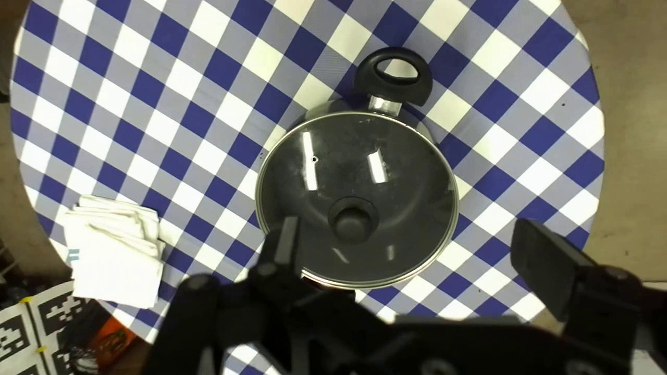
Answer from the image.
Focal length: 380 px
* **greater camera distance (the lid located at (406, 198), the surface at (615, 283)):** the lid located at (406, 198)
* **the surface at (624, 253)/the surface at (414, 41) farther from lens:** the surface at (624, 253)
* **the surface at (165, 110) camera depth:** 55.6 centimetres
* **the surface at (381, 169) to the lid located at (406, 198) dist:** 5.3 centimetres
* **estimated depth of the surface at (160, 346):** 8.7 centimetres
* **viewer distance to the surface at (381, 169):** 45.1 centimetres
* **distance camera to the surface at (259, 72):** 51.5 centimetres
